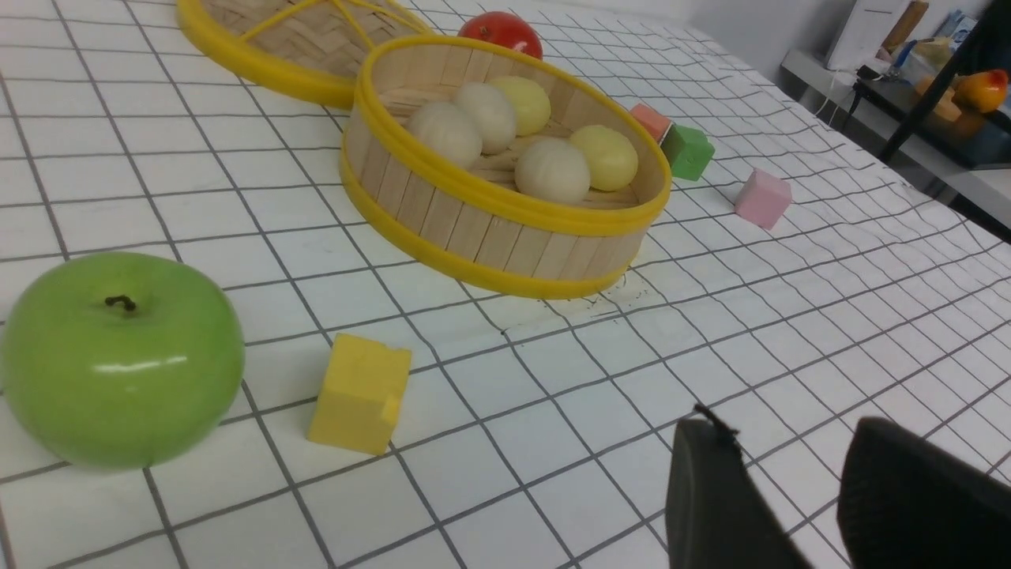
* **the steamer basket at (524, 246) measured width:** 0.19 metres
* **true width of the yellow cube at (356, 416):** 0.03 metres
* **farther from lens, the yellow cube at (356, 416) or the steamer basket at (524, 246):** the steamer basket
